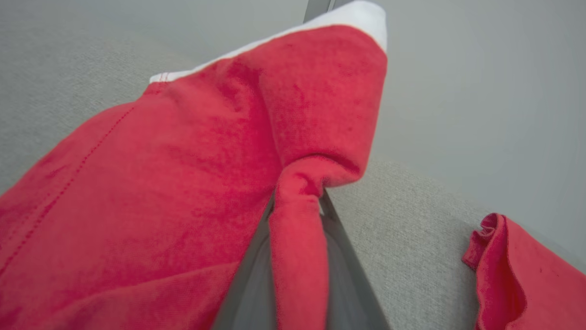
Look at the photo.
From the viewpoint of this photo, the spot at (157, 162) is 5 in away.
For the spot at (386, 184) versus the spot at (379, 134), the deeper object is the spot at (379, 134).
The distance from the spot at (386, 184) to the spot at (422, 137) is 13 in.
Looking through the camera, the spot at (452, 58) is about 16 in away.
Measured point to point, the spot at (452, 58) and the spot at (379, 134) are 8 in apart.
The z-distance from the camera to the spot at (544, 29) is 13 in.
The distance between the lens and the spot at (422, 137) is 20 in.
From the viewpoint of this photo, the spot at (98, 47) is 9 in away.
